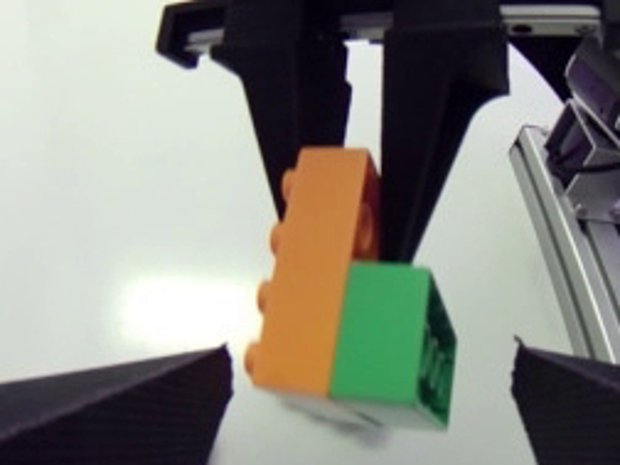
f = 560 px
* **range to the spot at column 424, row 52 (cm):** 14
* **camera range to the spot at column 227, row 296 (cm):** 37
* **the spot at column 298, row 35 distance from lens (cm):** 16
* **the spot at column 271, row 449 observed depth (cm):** 30
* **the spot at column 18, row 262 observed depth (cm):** 35
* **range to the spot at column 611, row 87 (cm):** 34
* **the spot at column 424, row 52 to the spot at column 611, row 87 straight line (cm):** 28
